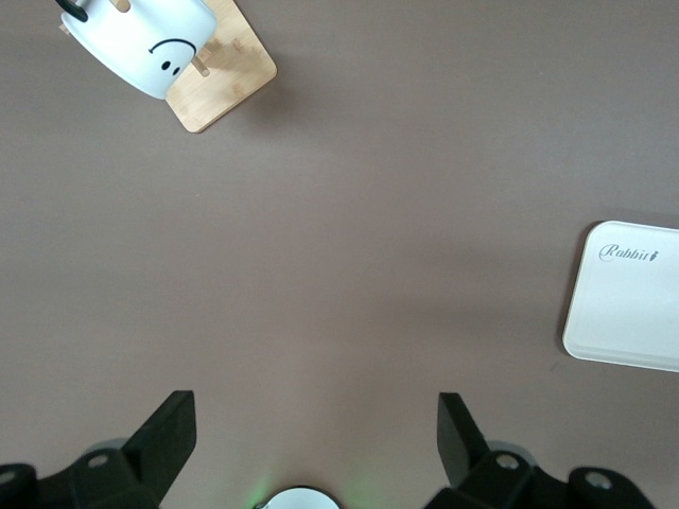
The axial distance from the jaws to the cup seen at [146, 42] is 18.5 centimetres.
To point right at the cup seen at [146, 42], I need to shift 14.8 centimetres left and 22.2 centimetres up.
